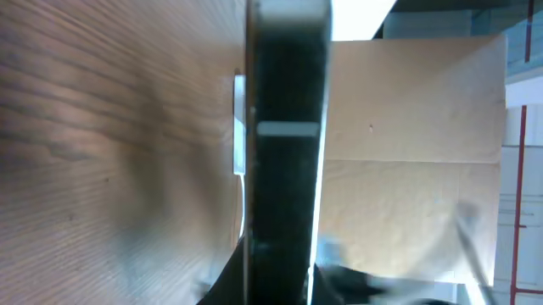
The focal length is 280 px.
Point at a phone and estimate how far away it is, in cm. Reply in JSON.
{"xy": [288, 169], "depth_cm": 5.3}
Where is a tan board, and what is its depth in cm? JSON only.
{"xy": [407, 169], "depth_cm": 93.8}
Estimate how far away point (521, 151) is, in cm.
281.9
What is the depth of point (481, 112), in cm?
88.5
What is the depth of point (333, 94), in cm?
95.1
